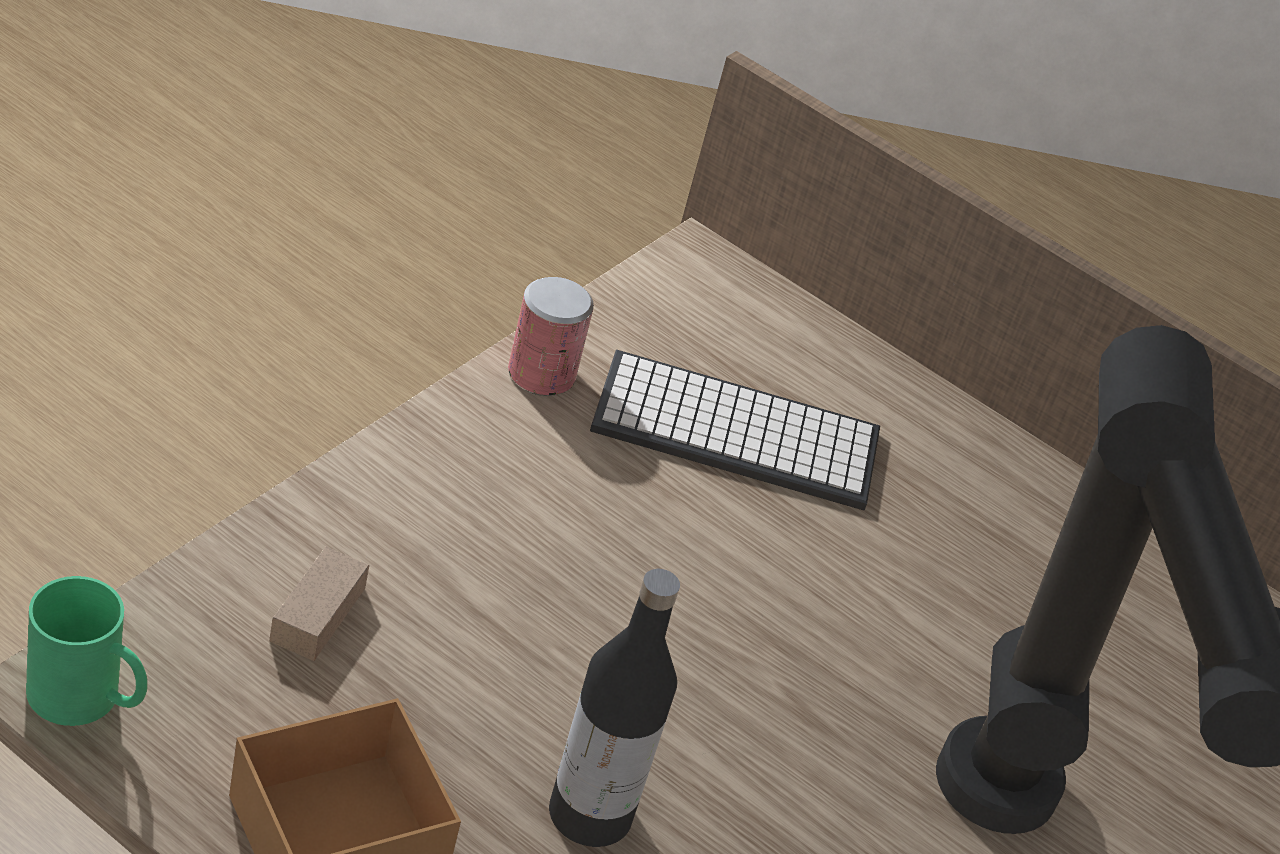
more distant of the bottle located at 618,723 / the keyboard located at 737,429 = The keyboard.
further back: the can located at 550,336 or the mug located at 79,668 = The can.
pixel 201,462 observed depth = 3.33 m.
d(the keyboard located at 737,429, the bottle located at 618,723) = 0.60 m.
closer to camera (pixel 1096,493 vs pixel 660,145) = Pixel 1096,493.
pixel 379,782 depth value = 1.96 m.
